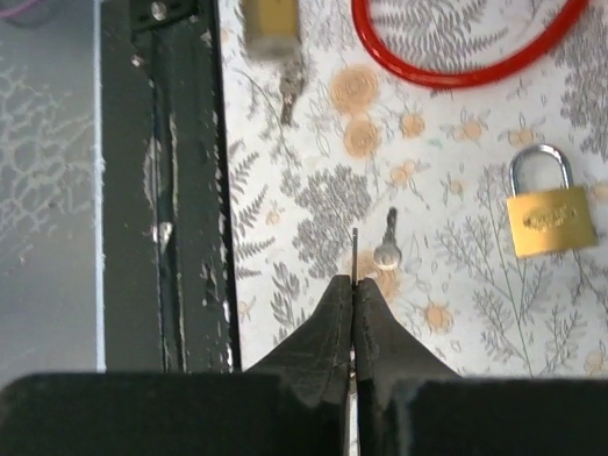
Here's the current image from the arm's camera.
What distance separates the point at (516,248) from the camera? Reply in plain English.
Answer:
Roughly 304 millimetres from the viewpoint.
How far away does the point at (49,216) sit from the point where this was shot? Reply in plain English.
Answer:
Roughly 491 millimetres.
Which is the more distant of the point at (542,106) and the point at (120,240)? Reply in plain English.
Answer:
The more distant is the point at (120,240).
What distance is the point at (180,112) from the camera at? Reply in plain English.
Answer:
Around 451 millimetres.
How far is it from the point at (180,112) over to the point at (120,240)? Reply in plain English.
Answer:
I'd say 122 millimetres.
